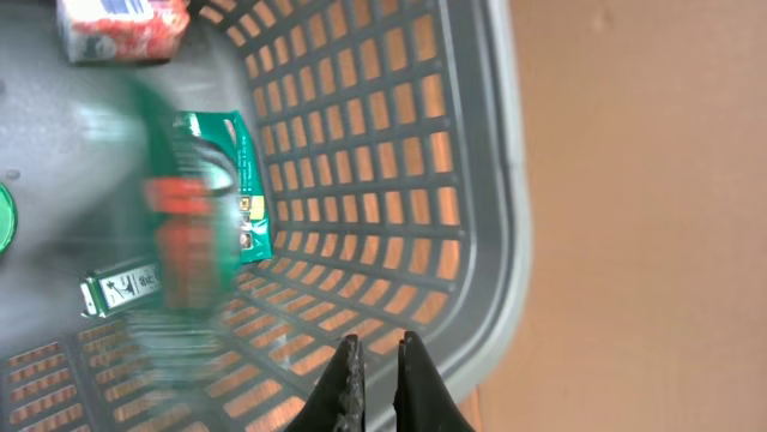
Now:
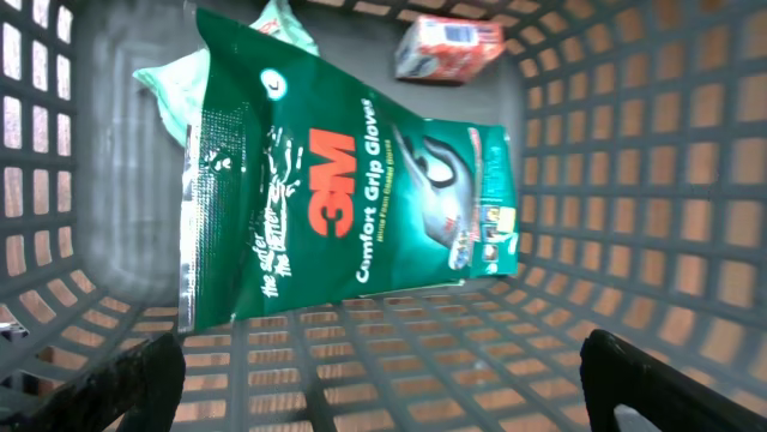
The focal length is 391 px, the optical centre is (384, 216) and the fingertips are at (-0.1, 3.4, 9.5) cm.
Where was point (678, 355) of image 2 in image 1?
[423, 283]
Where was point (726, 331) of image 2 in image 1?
[449, 251]
